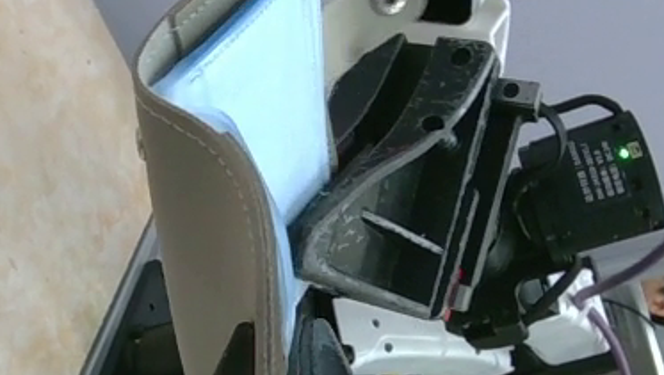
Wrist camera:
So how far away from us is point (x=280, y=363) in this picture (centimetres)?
Approximately 10.8 centimetres.
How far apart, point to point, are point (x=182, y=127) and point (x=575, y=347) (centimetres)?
I'd say 51.4 centimetres.
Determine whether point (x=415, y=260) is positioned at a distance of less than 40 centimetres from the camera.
yes
